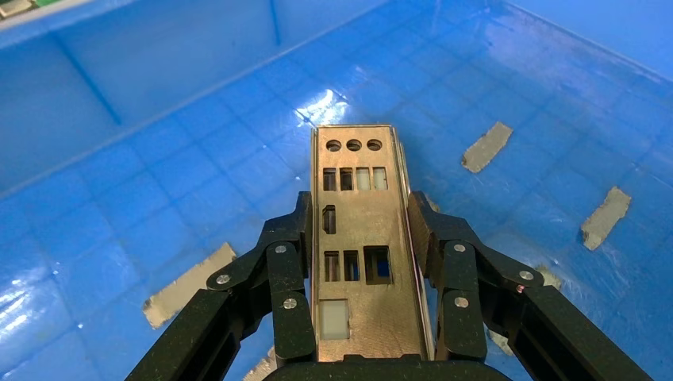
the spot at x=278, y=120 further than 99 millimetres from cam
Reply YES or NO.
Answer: YES
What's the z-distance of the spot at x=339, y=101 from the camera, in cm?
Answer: 24.9 centimetres, roughly.
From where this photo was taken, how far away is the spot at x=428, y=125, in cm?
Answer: Depth: 23.5 centimetres.
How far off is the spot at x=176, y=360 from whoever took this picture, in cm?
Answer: Roughly 7.8 centimetres from the viewpoint.
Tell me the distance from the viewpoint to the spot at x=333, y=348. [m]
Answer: About 0.137 metres.
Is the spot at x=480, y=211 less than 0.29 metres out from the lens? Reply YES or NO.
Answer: YES
